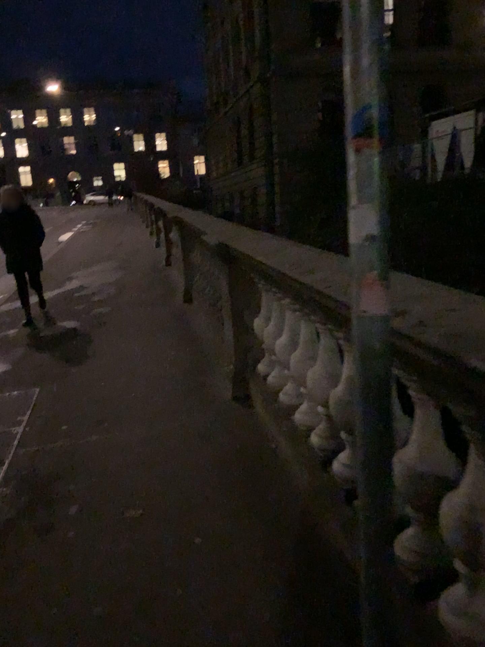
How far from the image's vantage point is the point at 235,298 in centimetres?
357

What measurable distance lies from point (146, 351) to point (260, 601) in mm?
3136

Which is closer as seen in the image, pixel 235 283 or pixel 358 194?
pixel 358 194

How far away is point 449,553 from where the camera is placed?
1346mm

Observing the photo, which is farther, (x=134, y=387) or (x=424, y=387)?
(x=134, y=387)

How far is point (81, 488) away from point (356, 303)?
209 centimetres

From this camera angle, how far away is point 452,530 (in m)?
1.30

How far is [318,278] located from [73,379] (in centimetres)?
291

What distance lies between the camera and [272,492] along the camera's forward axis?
247 centimetres

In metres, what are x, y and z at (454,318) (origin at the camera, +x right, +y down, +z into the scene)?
(0.47, 0.00, 1.18)

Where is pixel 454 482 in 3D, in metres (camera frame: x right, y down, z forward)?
(0.56, 0.44, 1.41)

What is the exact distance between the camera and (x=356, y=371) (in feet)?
3.55

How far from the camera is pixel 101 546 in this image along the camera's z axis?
7.26 feet

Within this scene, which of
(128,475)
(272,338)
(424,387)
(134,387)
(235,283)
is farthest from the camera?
(134,387)

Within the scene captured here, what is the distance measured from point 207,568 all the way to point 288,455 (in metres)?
0.77

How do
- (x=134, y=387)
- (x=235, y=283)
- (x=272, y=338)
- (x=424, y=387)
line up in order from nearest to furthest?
(x=424, y=387), (x=272, y=338), (x=235, y=283), (x=134, y=387)

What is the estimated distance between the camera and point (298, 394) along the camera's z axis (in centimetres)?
264

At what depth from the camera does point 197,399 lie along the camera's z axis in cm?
363

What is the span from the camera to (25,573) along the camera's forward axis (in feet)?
6.82

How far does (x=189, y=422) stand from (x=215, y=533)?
112 centimetres

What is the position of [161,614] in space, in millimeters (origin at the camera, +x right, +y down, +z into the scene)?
(-271, 1012, 1823)

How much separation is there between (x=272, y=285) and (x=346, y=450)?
39.1 inches

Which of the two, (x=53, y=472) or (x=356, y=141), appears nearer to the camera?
(x=356, y=141)
